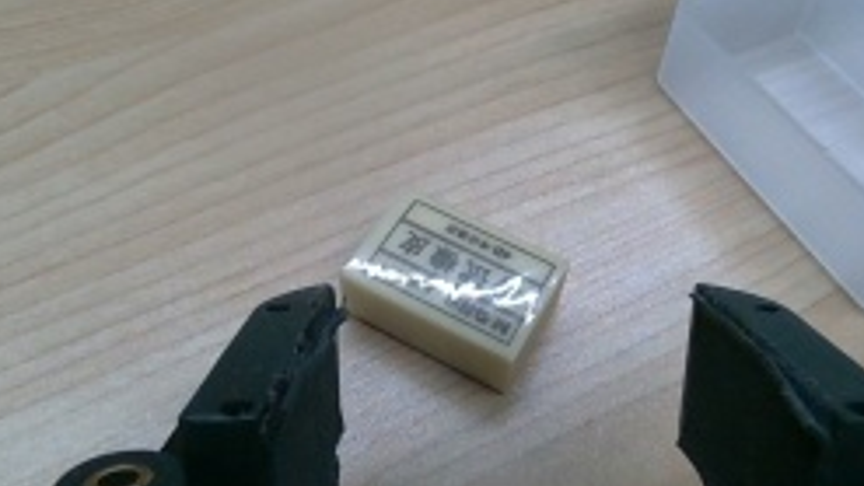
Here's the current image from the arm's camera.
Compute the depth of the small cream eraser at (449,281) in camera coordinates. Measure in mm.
Depth: 124 millimetres.
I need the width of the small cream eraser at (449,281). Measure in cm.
3.2 centimetres, roughly.
